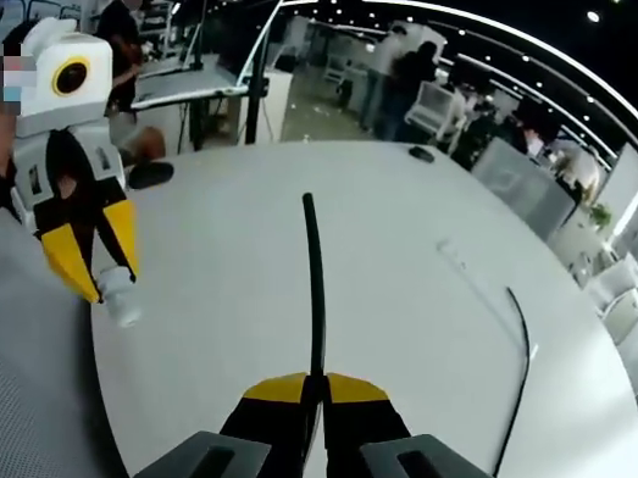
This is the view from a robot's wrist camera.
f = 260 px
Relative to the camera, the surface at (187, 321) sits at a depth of twenty-six centimetres.
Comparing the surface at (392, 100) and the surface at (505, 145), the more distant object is the surface at (392, 100).
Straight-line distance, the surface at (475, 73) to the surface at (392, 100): one hundred thirty centimetres.
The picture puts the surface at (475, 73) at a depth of two hundred forty centimetres.
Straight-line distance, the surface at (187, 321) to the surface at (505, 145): one hundred sixteen centimetres.
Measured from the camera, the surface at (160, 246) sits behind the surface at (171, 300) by five centimetres.
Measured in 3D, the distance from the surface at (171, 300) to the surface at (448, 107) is two hundred eighty-nine centimetres.
